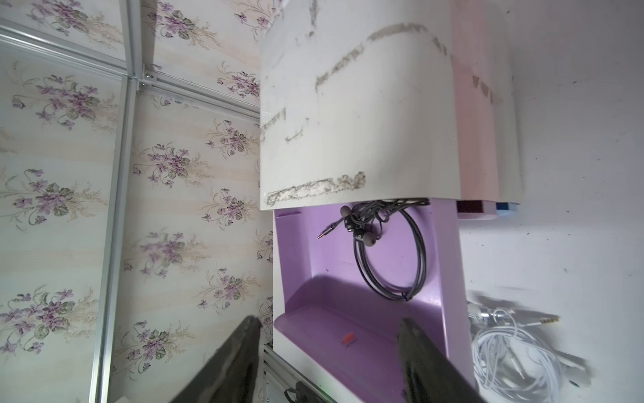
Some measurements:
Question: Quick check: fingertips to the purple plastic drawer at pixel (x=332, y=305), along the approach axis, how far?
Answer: 12.2 cm

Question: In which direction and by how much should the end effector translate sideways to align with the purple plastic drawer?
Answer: right: 0.8 cm

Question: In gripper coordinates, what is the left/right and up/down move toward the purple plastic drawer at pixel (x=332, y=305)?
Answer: right: 0.8 cm, down: 13.2 cm

